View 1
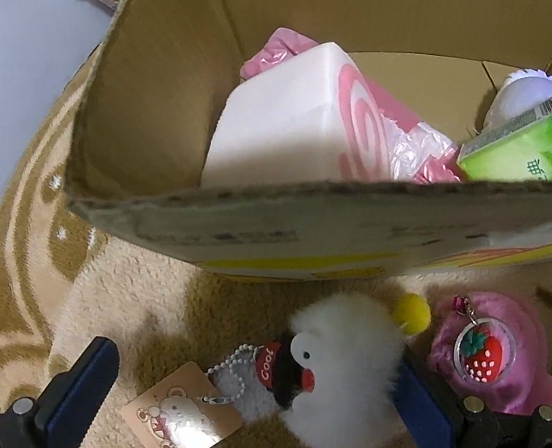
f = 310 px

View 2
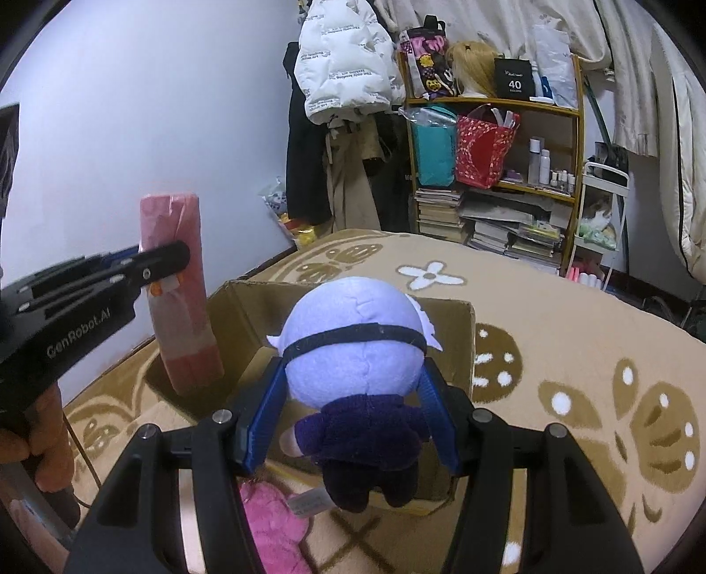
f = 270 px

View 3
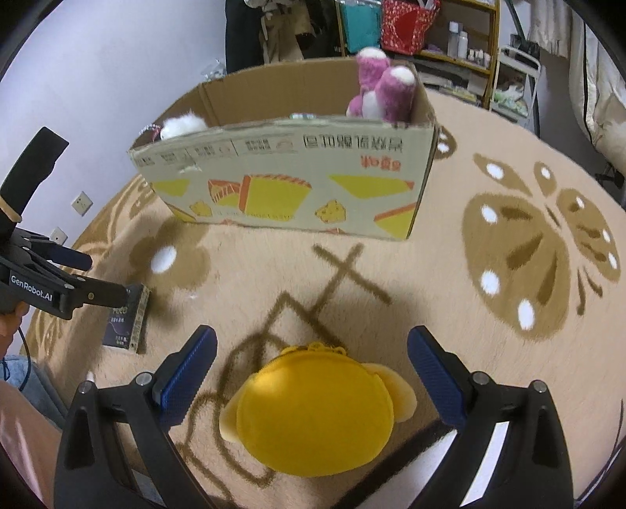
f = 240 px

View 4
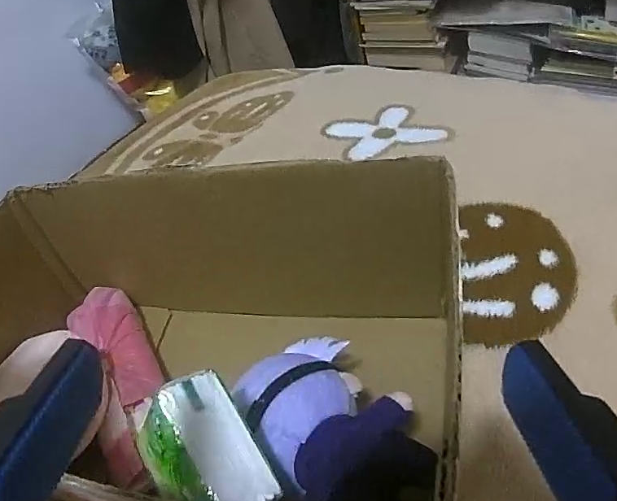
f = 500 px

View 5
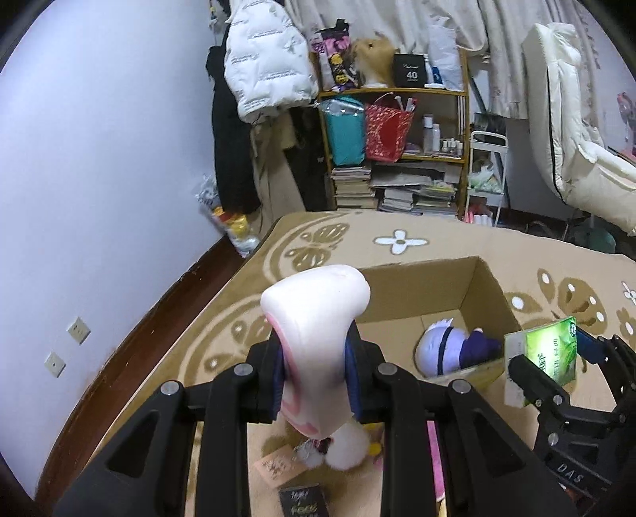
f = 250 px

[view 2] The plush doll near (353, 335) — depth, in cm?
10.7 centimetres
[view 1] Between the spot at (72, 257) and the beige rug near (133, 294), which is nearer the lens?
The beige rug near (133, 294)
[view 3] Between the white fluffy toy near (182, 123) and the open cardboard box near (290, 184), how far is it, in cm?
11.4 centimetres
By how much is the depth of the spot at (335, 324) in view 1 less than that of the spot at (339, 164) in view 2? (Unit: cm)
94.5 centimetres
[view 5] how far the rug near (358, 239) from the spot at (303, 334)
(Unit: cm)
46.1 centimetres
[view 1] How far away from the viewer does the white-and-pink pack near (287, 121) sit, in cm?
9.1 centimetres
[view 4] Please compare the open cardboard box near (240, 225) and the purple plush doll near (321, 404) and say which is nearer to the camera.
The purple plush doll
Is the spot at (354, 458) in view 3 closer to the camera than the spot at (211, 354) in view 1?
Yes
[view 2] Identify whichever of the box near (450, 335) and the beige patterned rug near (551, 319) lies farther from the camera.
The beige patterned rug
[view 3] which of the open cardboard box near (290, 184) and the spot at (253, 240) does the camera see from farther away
The spot at (253, 240)
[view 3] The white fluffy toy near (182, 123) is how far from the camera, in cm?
16.0 centimetres
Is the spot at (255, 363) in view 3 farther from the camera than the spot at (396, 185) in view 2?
No
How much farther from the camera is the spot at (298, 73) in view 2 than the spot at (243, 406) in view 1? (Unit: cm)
55.8 centimetres
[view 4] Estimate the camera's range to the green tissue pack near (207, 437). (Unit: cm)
16.4 centimetres
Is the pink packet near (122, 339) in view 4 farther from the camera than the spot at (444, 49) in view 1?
Yes
